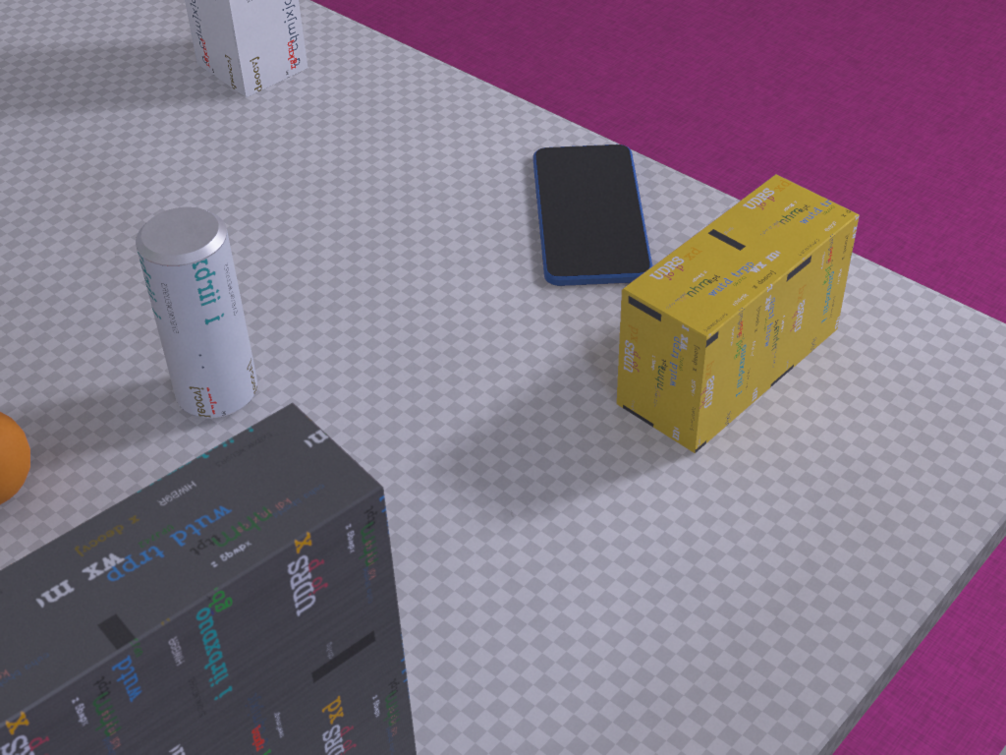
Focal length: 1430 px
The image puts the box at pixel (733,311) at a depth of 0.826 metres.
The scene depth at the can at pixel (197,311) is 0.844 metres.
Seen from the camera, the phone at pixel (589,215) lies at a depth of 1.038 metres.
